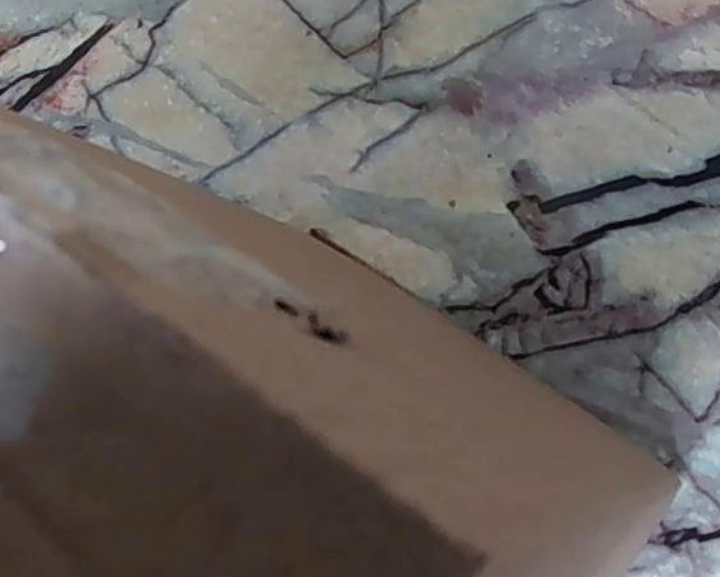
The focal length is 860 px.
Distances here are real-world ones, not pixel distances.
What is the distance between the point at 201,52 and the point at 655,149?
0.161 metres

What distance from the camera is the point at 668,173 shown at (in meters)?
0.211

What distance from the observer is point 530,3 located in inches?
9.28

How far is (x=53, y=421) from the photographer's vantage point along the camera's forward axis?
0.220 ft

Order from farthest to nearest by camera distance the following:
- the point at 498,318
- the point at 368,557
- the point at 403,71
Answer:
the point at 403,71 > the point at 498,318 > the point at 368,557

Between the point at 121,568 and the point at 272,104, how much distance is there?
0.736 feet

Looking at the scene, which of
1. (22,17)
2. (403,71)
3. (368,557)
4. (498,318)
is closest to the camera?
(368,557)

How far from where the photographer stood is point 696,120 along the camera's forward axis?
0.687 ft

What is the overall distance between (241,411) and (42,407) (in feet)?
0.063

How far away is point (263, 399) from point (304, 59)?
223 millimetres

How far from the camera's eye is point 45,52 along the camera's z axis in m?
0.330

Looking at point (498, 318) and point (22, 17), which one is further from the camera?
point (22, 17)

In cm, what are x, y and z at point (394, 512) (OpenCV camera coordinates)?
(0.3, 1.5, 5.8)

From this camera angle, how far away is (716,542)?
19.0cm

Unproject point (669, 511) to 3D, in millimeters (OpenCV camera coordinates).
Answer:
(80, 53, 197)

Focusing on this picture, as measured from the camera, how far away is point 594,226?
0.718 feet

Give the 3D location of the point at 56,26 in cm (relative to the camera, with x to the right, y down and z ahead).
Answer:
(-12.3, -11.1, 33.0)

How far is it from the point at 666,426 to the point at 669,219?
52 millimetres

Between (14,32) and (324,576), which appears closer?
(324,576)

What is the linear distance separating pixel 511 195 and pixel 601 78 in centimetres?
4.2

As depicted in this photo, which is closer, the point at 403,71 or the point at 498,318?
the point at 498,318

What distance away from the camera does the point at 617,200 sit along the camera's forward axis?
0.217 m

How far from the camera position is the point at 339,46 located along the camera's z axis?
0.866 feet
